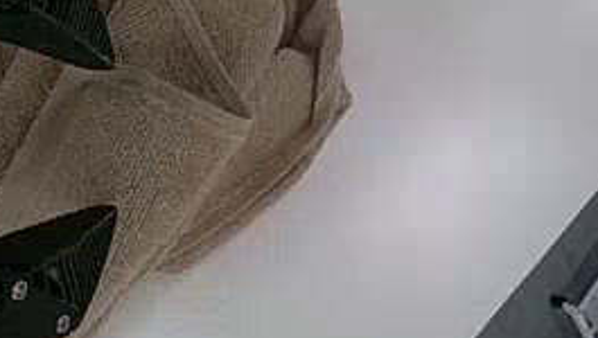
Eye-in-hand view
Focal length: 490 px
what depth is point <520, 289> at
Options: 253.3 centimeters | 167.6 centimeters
167.6 centimeters
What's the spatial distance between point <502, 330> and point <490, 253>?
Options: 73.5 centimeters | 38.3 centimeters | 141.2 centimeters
141.2 centimeters
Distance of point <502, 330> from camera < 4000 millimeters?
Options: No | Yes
Yes
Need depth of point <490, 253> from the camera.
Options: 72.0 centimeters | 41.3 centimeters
41.3 centimeters
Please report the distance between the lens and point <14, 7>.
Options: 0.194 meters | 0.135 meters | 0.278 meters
0.135 meters
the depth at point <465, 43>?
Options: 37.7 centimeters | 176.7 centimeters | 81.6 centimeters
37.7 centimeters
